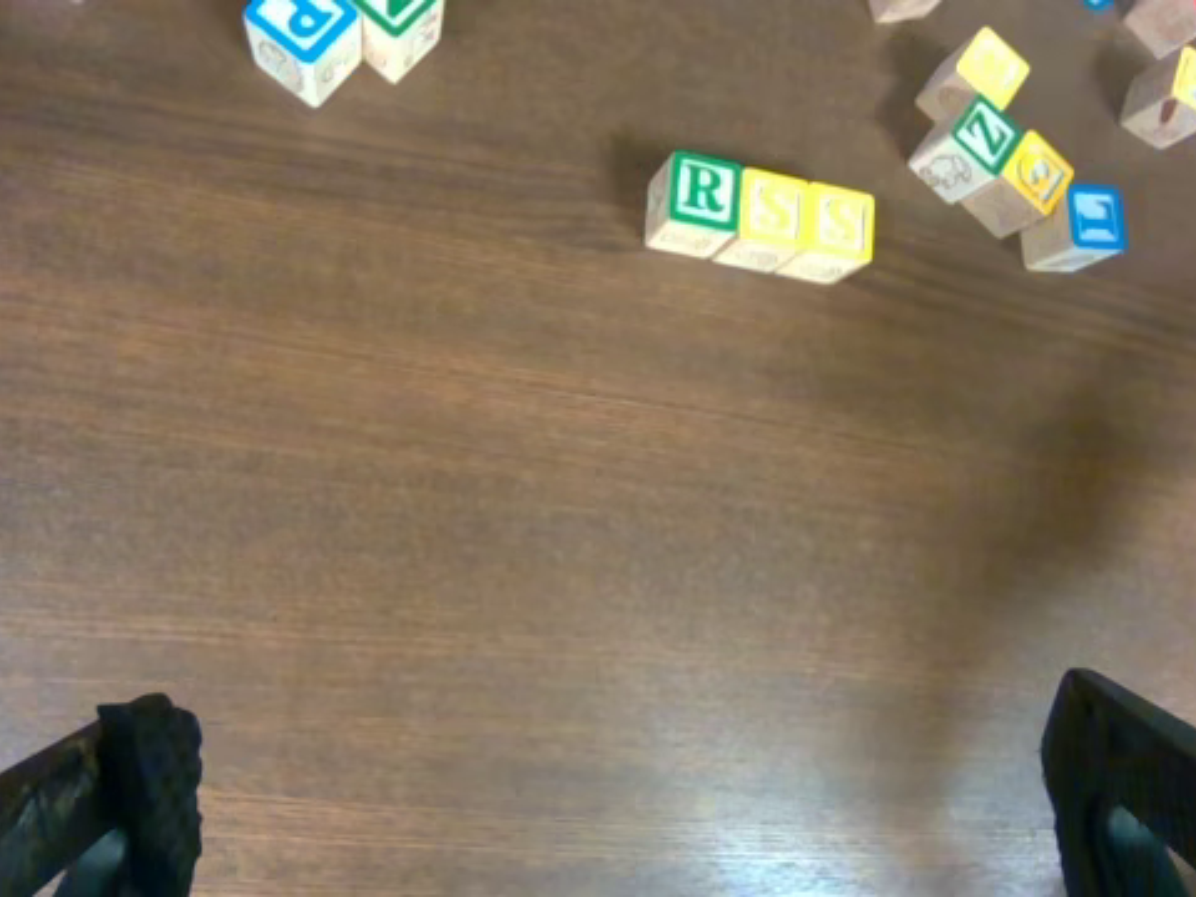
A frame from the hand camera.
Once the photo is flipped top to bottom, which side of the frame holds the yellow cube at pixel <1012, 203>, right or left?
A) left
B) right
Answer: B
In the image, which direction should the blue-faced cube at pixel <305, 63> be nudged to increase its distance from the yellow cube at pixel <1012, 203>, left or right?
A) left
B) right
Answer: A
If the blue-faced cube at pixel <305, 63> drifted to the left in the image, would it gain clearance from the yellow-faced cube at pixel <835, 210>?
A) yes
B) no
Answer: A
